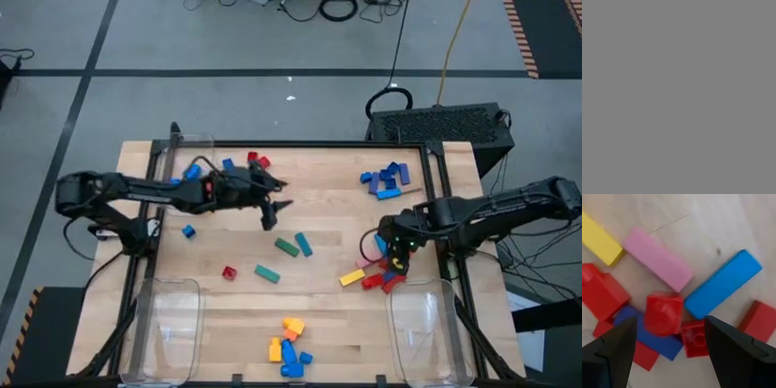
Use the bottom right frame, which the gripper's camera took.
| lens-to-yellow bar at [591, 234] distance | 17.7 cm |
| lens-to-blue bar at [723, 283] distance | 16.1 cm |
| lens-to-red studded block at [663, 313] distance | 13.2 cm |
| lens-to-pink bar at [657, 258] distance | 17.1 cm |
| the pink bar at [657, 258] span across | 2.6 cm |
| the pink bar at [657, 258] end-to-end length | 7.3 cm |
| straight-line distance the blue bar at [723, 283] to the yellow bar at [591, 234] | 13.8 cm |
